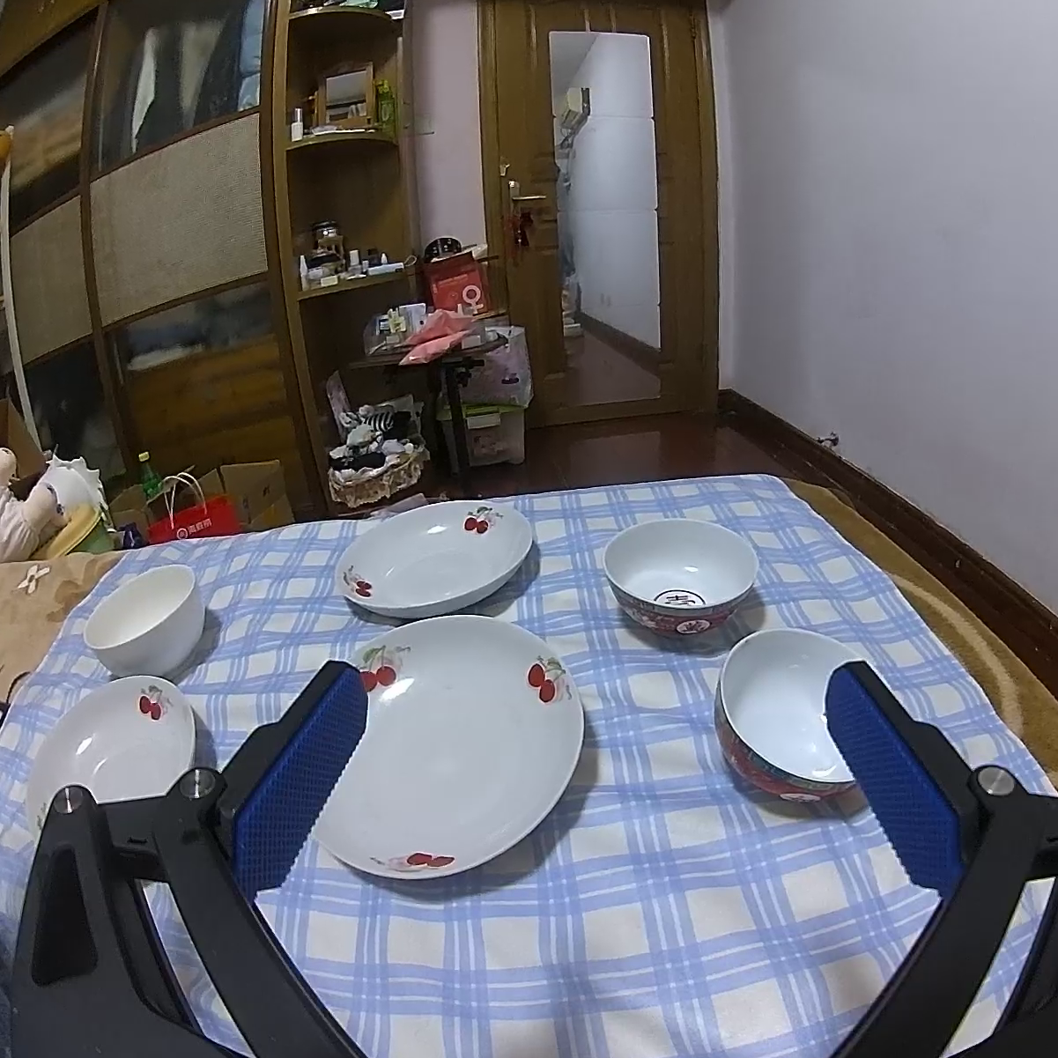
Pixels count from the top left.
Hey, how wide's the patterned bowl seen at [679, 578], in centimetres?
Best guess: 11.0 centimetres.
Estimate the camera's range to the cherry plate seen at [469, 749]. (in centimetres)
The cherry plate seen at [469, 749] sits about 29.9 centimetres away.
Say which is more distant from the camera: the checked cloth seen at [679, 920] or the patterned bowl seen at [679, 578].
The farther one is the patterned bowl.
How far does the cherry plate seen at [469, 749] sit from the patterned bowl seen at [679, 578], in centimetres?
Looks like 21.4 centimetres.
